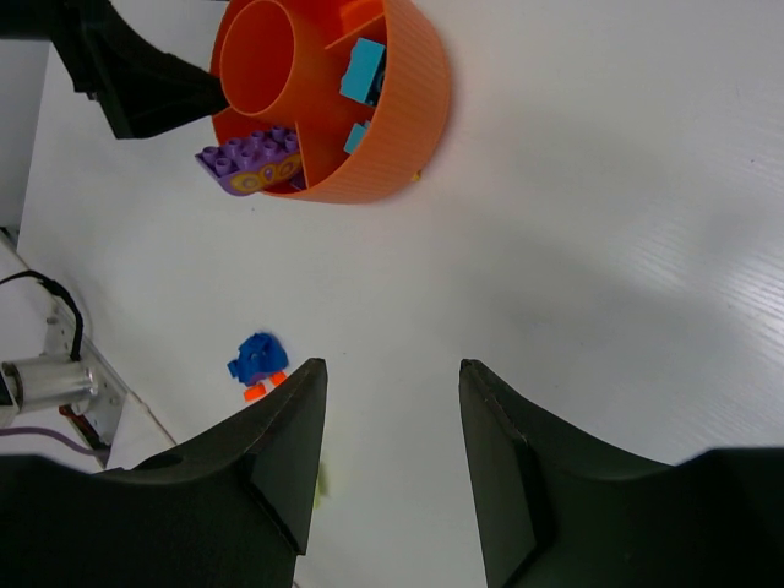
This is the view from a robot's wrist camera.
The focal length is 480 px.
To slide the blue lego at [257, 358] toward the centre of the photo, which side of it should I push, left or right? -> Left.
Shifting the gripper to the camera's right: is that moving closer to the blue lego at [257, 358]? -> No.
